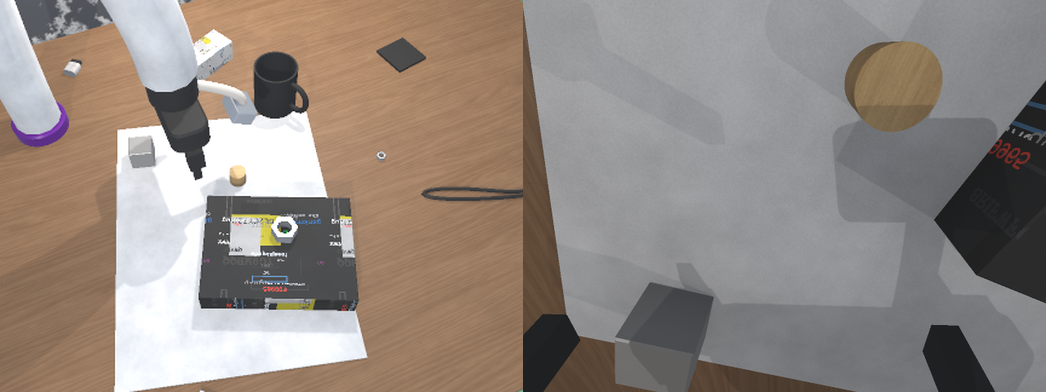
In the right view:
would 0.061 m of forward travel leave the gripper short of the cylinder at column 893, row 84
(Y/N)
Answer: N
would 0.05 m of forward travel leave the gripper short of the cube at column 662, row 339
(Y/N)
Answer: N
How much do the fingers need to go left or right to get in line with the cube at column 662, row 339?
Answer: Approximately 1.8 in to the left.
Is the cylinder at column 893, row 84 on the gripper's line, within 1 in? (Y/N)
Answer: N
